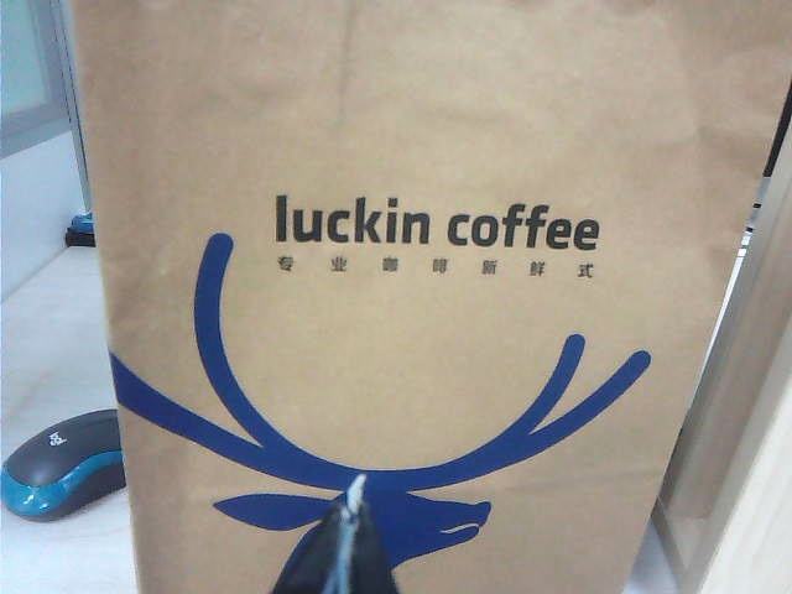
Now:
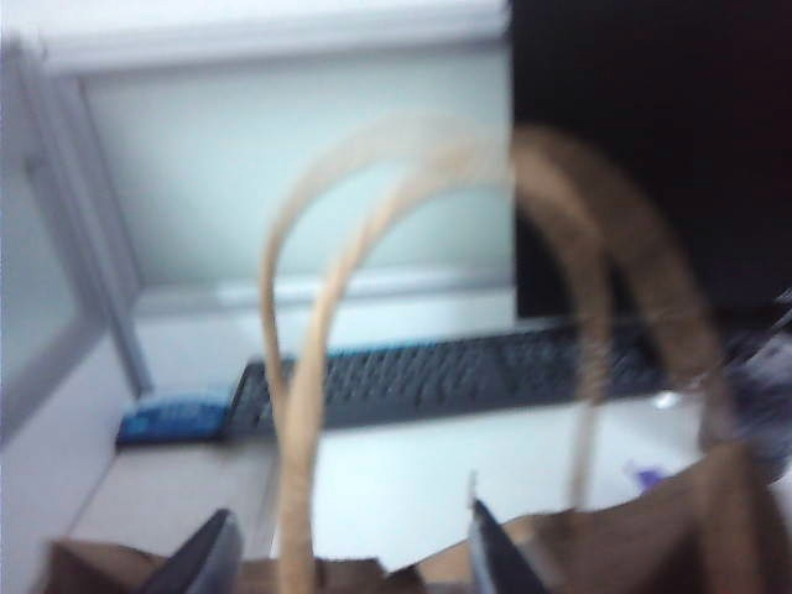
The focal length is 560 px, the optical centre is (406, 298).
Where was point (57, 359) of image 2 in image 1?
[27, 124]
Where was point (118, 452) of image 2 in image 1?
[67, 246]
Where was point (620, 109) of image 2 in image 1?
out of view
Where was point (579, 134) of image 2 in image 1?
out of view
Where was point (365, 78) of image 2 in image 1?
out of view
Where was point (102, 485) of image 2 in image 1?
[52, 261]
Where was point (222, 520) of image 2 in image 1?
on the gripper
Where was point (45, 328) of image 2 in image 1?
[19, 90]
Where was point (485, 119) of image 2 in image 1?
out of view
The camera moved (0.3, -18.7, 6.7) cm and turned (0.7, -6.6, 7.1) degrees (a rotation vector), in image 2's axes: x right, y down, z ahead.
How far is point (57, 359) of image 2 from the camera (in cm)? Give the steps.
In image 1: (27, 124)
Lens distortion: small
Corrected for the turn = (27, 124) rotated by (-0.7, 6.6, -7.1) degrees = (99, 184)
Disparity in y = 184 - 359 = -175 px
Pixels from centre = 184 - 298 = -114 px
Depth = (focal length · move down - pixels from centre · move ahead) / disparity = (560 · (-18.7) - (-114) · 6.7) / (-175) = (-10472 - (-763.8)) / (-175) = -9708.2 / (-175) = 55.5 cm
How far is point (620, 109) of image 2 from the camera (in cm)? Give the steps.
In image 1: out of view, so can't triangulate
Estimated depth ≈ 47.0 cm
